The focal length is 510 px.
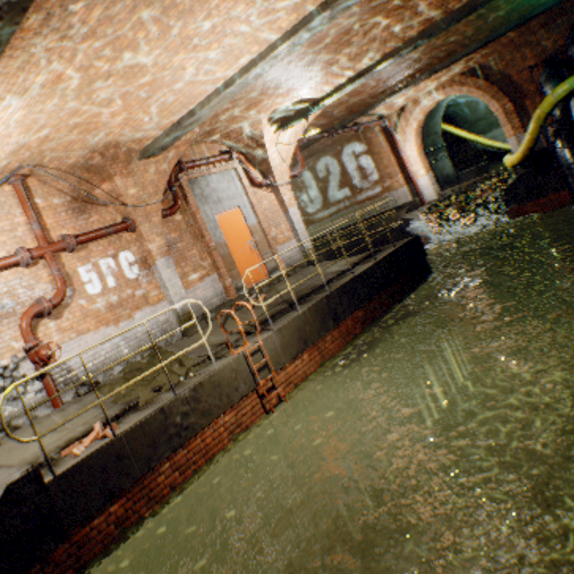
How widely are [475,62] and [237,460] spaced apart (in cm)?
1741

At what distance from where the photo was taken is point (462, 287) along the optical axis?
68.3ft

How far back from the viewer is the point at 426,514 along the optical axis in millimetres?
11144

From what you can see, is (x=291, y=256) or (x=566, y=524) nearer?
(x=566, y=524)

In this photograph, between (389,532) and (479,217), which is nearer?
(389,532)

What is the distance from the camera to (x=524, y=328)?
19304mm

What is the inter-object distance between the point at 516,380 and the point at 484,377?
780mm

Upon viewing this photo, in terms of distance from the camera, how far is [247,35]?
7235mm

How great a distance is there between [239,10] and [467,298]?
651 inches

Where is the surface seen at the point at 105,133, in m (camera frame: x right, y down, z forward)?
(-3.35, -2.82, 8.71)

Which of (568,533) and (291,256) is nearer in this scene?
(568,533)

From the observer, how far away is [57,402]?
853cm

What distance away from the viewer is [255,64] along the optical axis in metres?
7.91

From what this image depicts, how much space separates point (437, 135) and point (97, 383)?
2222cm

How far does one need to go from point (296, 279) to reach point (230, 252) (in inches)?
88.8

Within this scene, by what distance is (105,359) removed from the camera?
9.61 metres

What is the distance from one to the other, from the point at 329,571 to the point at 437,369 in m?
6.68

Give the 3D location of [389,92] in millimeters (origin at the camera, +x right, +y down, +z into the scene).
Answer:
(3197, -6372, 16941)

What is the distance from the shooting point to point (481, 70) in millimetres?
19946

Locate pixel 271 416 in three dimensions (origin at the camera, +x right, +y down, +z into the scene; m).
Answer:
(-0.36, 2.28, 9.19)

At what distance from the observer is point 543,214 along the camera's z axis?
1851cm

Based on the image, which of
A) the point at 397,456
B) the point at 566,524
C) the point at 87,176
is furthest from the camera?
the point at 397,456

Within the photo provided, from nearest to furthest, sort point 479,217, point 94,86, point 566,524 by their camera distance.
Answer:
point 94,86
point 566,524
point 479,217
